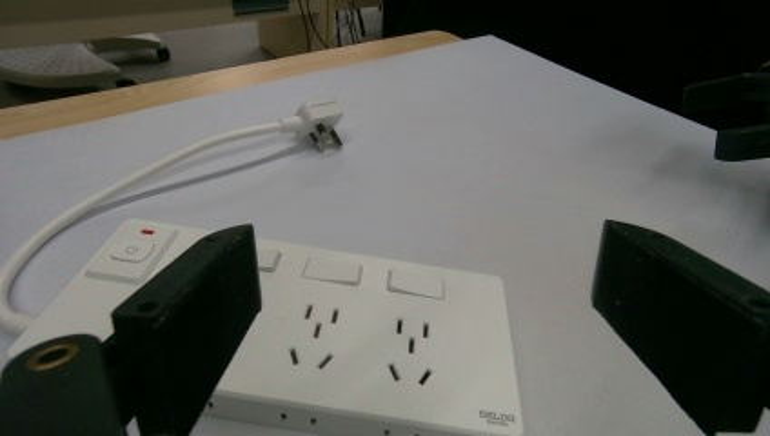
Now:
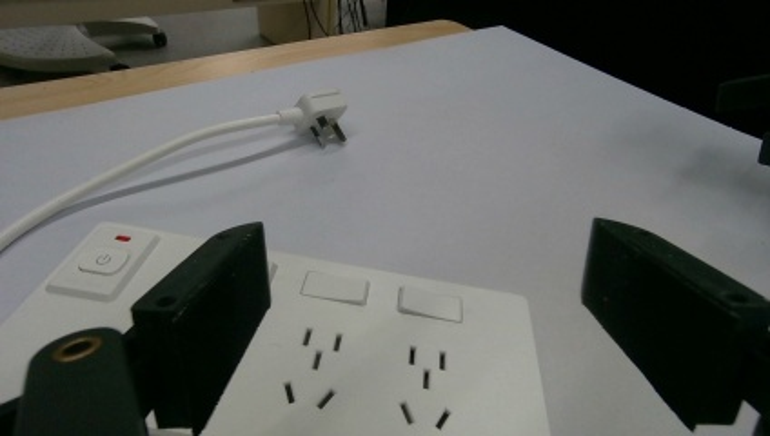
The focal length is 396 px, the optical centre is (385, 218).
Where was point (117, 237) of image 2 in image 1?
[142, 231]
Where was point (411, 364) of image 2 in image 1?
[398, 333]
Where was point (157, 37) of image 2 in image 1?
[160, 52]
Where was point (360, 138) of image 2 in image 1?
[356, 143]
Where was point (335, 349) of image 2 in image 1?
[332, 321]
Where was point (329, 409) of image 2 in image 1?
[328, 369]
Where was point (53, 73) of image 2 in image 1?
[62, 89]
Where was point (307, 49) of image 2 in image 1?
[306, 62]
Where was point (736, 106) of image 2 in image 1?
[702, 106]
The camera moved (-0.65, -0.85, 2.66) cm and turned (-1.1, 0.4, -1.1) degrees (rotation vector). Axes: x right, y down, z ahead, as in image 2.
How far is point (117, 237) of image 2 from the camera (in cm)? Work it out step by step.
Match in image 1: (142, 231)
Lens distortion: small
Without the rotation = (142, 231) rotated by (1.1, -0.4, 1.1) degrees = (138, 219)
Shift in x = 138 - 117 = 21 px
Pixels from centre = 138 - 385 = -247 px
Depth = (focal length * move right - pixels from centre * move ahead) / shift = (396 * (-0.65) - (-247) * 2.66) / 21 = (-257.4 - (-657.02)) / 21 = 399.62 / 21 = 19.0 cm
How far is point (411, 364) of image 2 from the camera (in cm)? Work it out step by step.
Match in image 1: (398, 333)
Lens distortion: small
Without the rotation = (398, 333) rotated by (1.1, -0.4, 1.1) degrees = (393, 325)
Shift in y = 325 - 364 = -39 px
Pixels from centre = 325 - 218 = 107 px
Depth = (focal length * move down - pixels from centre * move ahead) / shift = (396 * (-0.85) - 107 * 2.66) / (-39) = (-336.6 - 284.62) / (-39) = -621.22 / (-39) = 15.9 cm
